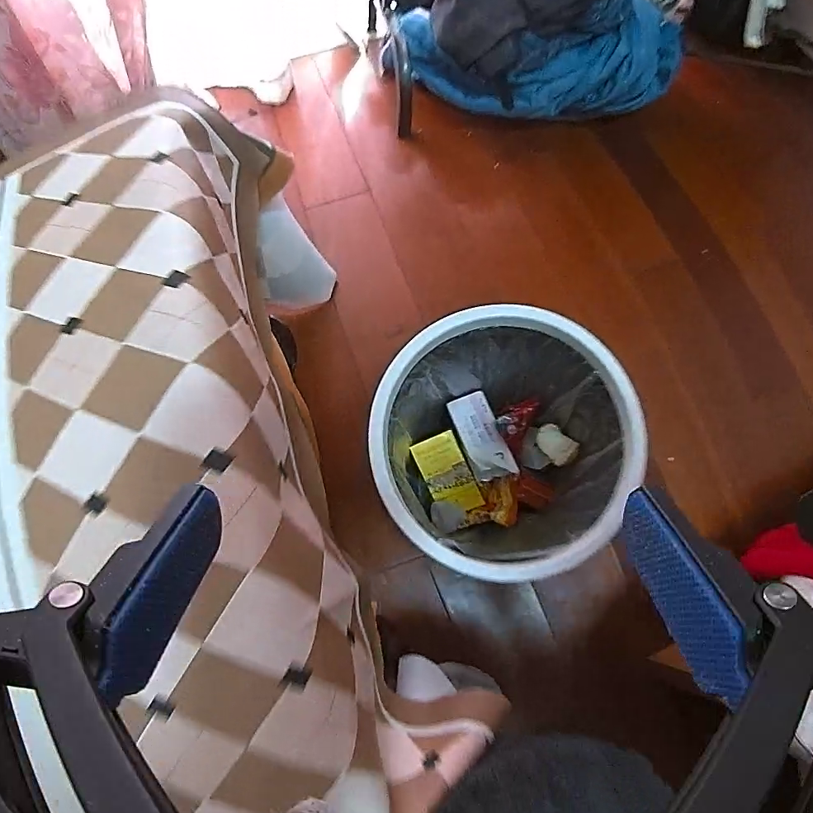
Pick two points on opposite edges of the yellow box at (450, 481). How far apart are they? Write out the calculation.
Actual size ≈ 9.5 cm
Opposite edges: (429, 438), (464, 509)
Apparent size = √((464 - 429)² + (509 - 438)²) = 79 px
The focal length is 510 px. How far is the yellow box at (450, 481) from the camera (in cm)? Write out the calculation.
Depth = focal length · actual size / apparent size = 510 · 9.5 / 79 = 61.3 cm
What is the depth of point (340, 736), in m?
0.197
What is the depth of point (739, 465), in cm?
68.0
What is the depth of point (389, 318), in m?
0.767
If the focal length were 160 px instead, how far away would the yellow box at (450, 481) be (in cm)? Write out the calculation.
Depth = focal length · actual size / apparent size = 160 · 9.5 / 79 = 19.2 cm
